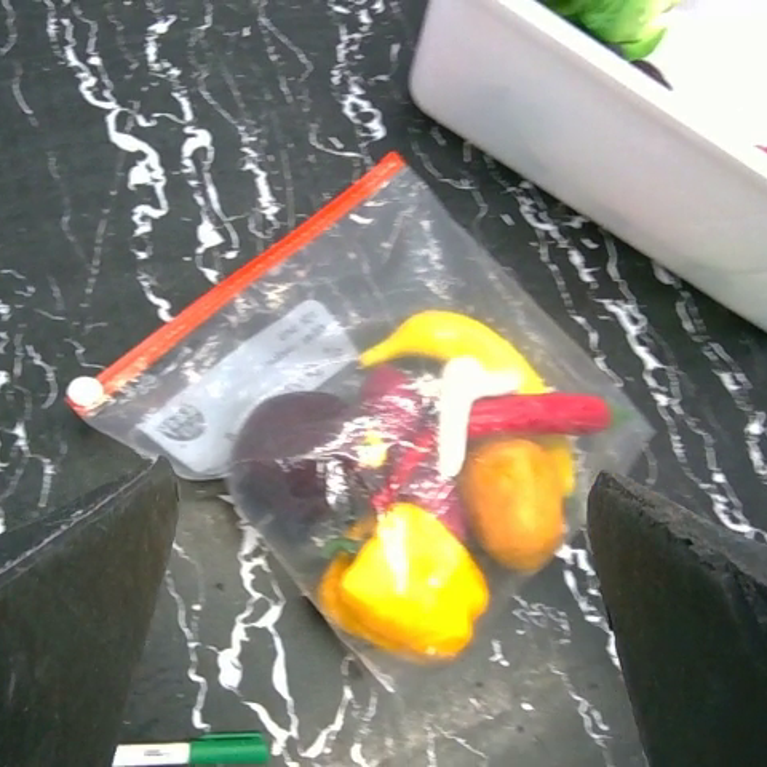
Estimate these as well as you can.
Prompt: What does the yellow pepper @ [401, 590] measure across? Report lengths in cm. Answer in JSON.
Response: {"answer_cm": 7.6}

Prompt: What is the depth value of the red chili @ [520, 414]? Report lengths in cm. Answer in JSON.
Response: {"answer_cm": 39.8}

